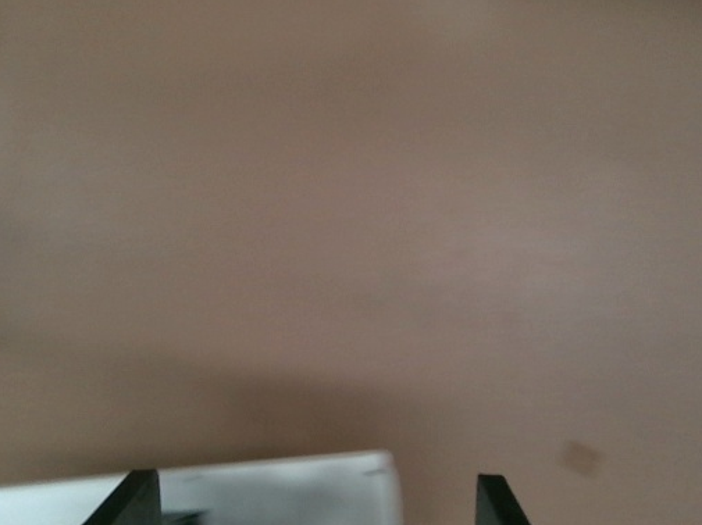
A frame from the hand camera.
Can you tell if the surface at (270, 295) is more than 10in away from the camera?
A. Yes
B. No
A
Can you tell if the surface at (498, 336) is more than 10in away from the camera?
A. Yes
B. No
A
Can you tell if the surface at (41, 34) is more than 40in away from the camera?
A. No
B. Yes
A
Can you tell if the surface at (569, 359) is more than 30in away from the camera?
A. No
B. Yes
A
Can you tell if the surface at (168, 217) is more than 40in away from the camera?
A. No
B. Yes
A
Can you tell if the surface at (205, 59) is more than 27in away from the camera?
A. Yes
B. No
B
